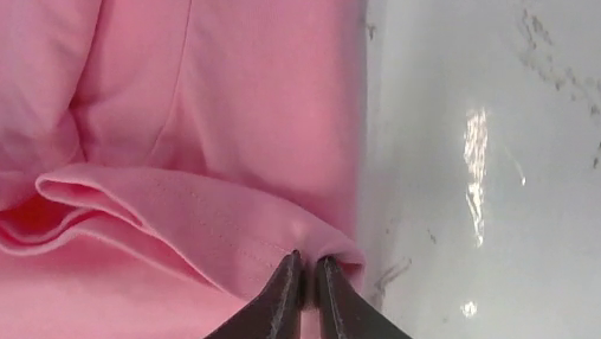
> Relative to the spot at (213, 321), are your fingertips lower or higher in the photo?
In the photo, the fingertips appear higher than the spot at (213, 321).
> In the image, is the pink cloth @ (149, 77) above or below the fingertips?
In the image, the pink cloth @ (149, 77) is above the fingertips.
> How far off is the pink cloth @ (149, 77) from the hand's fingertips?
My estimate: 87 mm.
